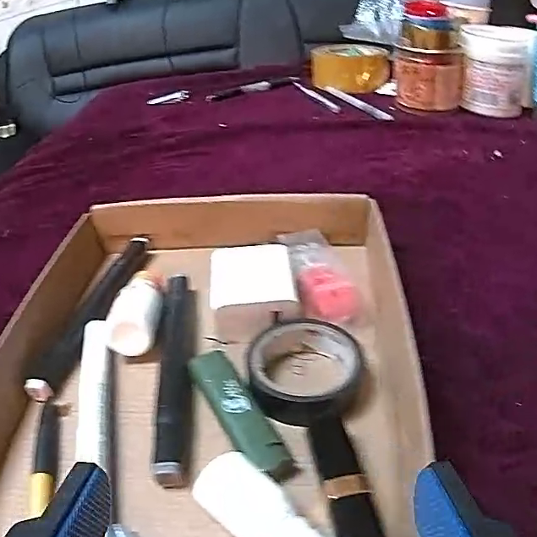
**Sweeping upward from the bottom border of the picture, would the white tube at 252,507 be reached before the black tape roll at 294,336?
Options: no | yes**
yes

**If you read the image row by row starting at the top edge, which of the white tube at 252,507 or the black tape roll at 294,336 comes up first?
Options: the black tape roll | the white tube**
the black tape roll

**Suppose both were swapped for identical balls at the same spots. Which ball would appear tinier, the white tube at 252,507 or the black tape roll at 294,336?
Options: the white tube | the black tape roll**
the black tape roll

